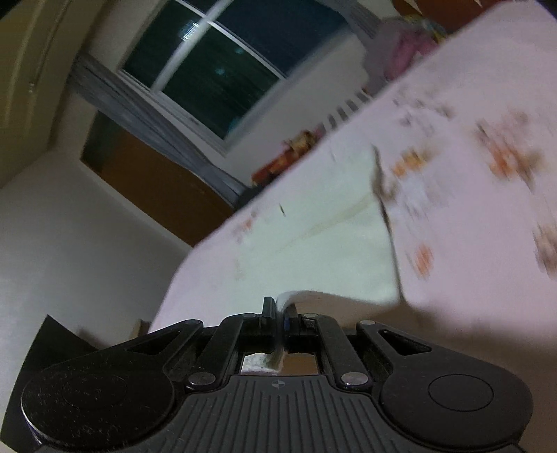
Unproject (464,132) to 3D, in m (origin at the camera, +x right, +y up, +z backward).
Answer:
(0.286, 0.169, -0.299)

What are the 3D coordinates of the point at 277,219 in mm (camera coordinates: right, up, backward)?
(-4, 57, -656)

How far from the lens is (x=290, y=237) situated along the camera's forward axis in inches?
21.30

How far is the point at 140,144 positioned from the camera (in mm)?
2184

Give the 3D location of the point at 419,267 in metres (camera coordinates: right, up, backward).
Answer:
(0.156, -0.028, -0.259)

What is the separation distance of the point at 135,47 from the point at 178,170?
1360 millimetres

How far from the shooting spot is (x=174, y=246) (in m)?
2.939

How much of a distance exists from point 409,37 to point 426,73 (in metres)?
0.910

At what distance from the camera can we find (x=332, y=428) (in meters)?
0.041

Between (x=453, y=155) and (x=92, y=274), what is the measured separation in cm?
274.7

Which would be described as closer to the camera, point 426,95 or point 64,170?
point 426,95

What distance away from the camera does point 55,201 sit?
6.511 feet

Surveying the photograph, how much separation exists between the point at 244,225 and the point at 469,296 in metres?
0.711

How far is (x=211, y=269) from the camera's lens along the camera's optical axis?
824 mm

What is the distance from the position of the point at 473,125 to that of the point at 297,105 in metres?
1.911

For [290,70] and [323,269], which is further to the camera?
[290,70]

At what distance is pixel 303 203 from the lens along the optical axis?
0.595 m

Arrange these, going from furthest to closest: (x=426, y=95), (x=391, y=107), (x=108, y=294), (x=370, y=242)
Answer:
(x=108, y=294) → (x=391, y=107) → (x=426, y=95) → (x=370, y=242)

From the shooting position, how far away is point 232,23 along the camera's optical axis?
1.534 metres

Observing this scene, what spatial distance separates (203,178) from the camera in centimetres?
228.1

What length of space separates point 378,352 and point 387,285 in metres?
0.233

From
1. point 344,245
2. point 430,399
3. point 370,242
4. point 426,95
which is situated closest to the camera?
point 430,399

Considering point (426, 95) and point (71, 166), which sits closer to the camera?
point (426, 95)
